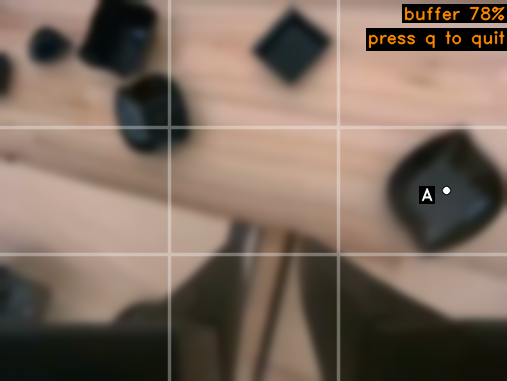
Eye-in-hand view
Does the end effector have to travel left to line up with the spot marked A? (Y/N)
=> N
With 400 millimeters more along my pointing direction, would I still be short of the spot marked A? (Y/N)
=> N
